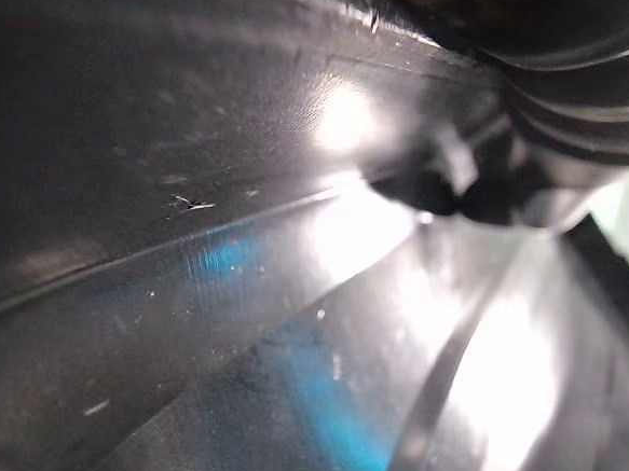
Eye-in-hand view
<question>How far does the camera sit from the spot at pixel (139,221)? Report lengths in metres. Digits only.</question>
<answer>0.058</answer>
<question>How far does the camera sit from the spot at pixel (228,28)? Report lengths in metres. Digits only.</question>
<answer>0.040</answer>
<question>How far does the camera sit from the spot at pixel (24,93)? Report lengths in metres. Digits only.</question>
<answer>0.036</answer>
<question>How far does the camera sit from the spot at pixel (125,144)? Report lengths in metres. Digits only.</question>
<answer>0.046</answer>
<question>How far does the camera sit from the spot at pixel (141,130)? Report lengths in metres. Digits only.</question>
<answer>0.046</answer>
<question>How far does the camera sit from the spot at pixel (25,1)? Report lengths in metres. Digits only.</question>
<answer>0.029</answer>
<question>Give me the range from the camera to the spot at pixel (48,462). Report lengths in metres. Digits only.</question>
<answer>0.047</answer>
